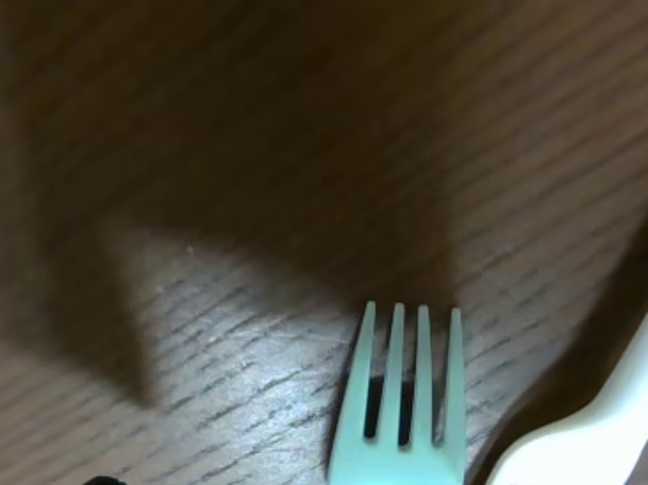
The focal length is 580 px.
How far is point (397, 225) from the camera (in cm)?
9.8
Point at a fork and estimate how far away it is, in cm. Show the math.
Position in the image: (395, 480)
Edges: (330, 466), (462, 480)
Size in pixels = √((462 − 330)² + (480 − 466)²) = 133 px
Actual size ≈ 2.4 cm
Depth = focal length × actual size / size in pixels = 580 × 2.4 / 133 = 10.5 cm
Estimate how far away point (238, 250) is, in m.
0.099
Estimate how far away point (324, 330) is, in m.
0.105
